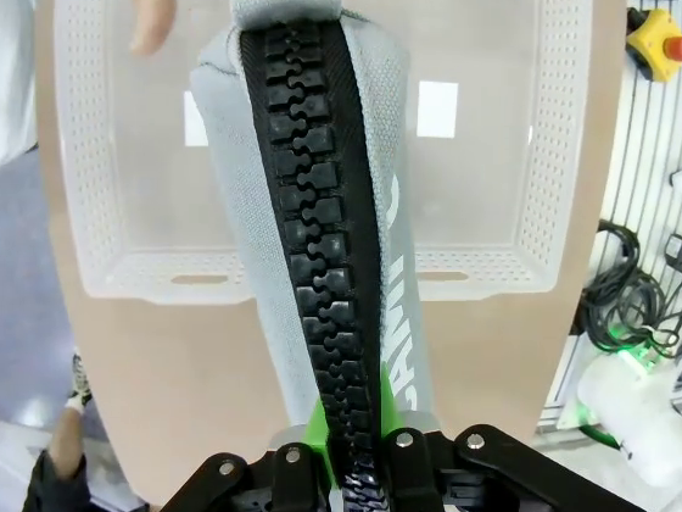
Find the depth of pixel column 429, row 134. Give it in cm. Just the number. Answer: 38.6
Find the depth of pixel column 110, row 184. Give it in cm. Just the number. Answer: 38.0
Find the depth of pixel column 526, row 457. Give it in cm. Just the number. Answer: 9.2
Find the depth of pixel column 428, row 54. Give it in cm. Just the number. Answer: 35.7
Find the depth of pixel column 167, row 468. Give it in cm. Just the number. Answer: 54.7
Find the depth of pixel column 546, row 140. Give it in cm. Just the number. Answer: 36.1
